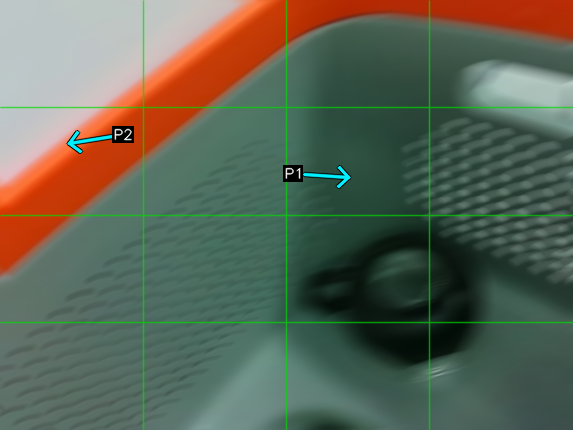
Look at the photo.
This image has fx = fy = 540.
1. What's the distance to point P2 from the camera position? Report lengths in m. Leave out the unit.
0.202
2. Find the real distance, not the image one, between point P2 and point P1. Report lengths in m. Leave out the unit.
0.155
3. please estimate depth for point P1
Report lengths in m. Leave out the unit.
0.305
